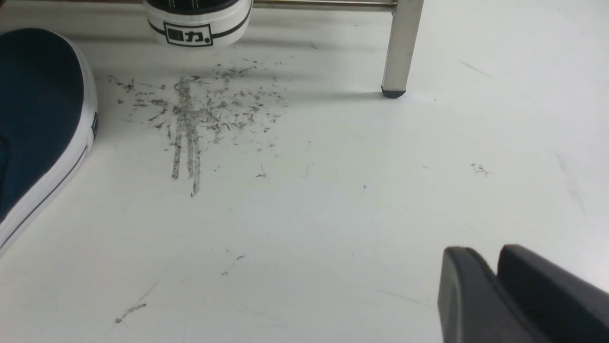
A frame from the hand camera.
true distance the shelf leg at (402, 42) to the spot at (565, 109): 6.4 inches
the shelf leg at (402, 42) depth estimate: 13.7 inches
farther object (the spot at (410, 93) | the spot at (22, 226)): The spot at (410, 93)
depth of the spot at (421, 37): 18.5 inches
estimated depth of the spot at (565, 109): 15.0 inches
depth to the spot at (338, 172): 12.4 inches
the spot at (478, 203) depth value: 11.7 inches
